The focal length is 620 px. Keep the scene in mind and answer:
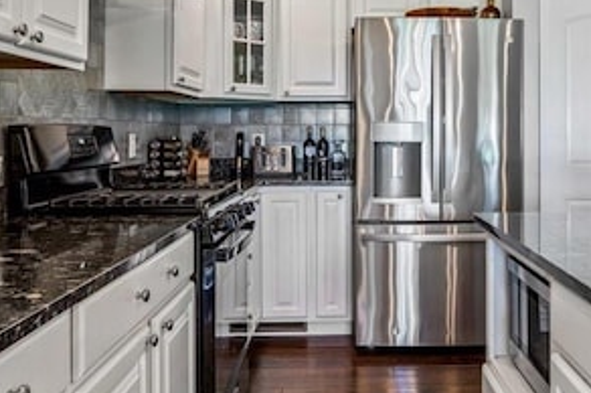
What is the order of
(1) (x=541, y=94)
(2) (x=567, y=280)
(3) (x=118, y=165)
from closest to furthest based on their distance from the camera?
(2) (x=567, y=280) → (3) (x=118, y=165) → (1) (x=541, y=94)

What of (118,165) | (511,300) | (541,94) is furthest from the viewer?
(541,94)

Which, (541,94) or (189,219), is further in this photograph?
(541,94)

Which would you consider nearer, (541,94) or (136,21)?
(136,21)

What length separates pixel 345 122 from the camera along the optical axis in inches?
161

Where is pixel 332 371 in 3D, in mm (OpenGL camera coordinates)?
(200, -856, -3125)

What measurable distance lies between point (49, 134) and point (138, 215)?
482mm

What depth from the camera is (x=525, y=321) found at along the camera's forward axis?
1.72 metres

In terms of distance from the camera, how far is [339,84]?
3.77 meters

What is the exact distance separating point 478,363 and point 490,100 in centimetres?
140

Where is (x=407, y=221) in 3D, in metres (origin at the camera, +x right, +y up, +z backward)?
(0.63, -0.13, -3.38)

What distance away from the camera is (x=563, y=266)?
1264 mm

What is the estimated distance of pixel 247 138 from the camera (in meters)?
4.13

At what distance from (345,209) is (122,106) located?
4.34 feet

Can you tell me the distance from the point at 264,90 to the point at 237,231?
139 centimetres

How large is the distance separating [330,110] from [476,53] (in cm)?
113

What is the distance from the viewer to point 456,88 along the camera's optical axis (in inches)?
129

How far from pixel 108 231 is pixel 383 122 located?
1.89 meters

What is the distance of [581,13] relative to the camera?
138 inches

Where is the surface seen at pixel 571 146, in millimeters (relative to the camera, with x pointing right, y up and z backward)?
(1679, 300, -3563)

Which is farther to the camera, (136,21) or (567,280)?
(136,21)

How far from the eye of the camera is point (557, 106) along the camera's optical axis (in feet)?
11.6

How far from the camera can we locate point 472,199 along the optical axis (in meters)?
3.32
